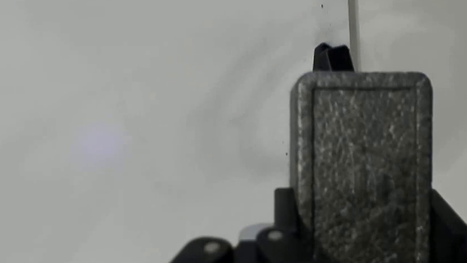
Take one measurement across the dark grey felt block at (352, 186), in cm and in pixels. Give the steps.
True size ≈ 4.9 cm
Opposite edges: (292, 186), (430, 187)
Size in the image = √((430 - 292)² + (187 - 186)²) = 138 px
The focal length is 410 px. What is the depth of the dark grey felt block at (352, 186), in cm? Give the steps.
Depth = focal length · true size / size in the image = 410 · 4.9 / 138 = 14.6 cm
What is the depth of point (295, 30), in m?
0.363
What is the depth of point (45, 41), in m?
0.233
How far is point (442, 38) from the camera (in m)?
0.583
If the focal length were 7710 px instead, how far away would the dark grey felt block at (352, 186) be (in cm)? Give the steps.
Depth = focal length · true size / size in the image = 7710 · 4.9 / 138 = 273.8 cm
